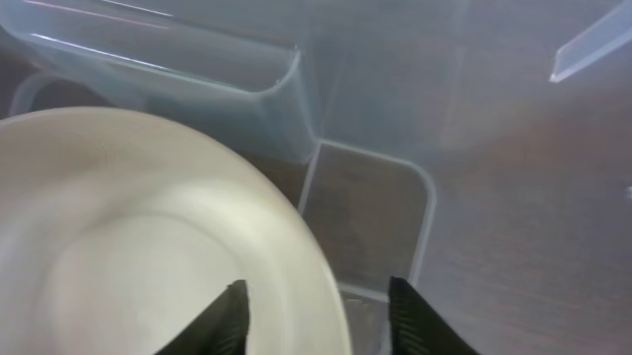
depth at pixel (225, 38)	0.20 m
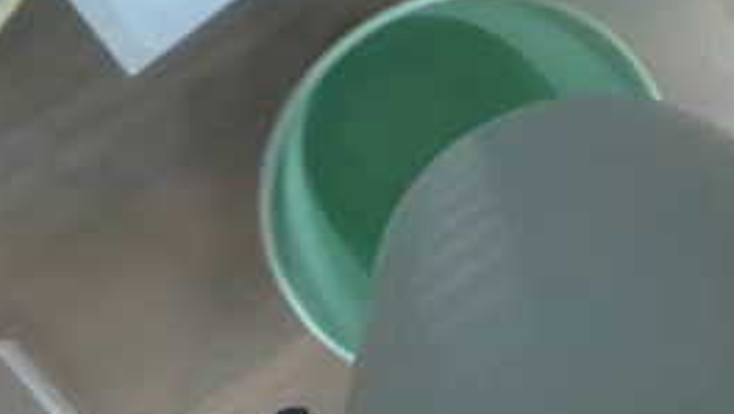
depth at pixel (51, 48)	0.24 m
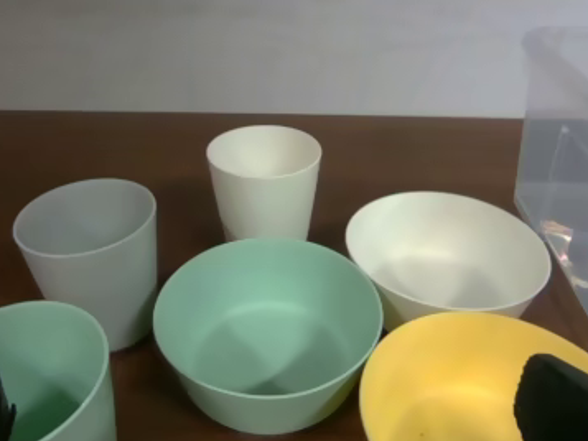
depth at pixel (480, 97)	0.60 m
